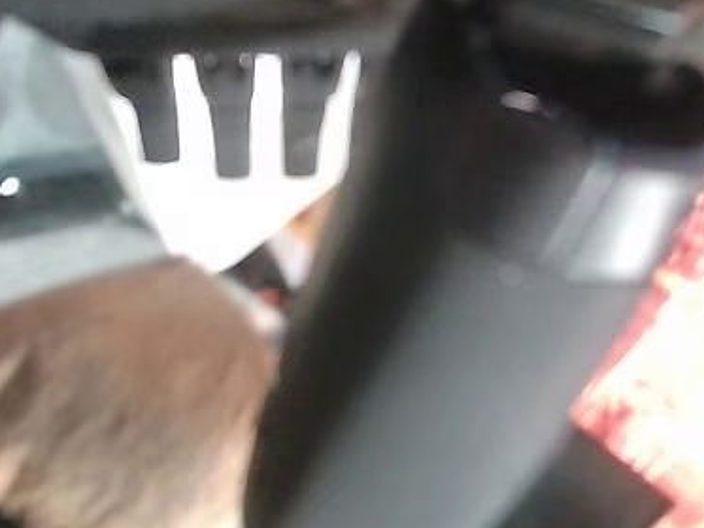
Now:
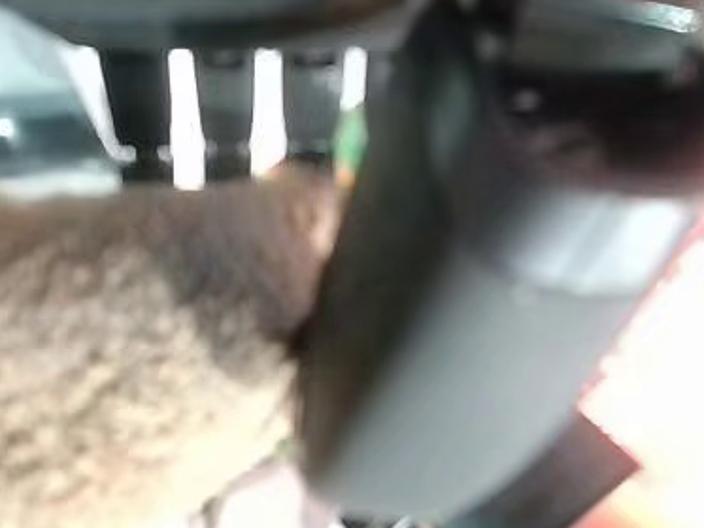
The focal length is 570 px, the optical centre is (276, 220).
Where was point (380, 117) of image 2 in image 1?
on the gripper
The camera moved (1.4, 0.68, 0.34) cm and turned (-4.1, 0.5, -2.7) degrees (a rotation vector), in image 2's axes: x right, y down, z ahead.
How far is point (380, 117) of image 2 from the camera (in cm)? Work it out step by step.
In image 1: it moves with the camera, so can't triangulate
Depth ≈ 5.8 cm
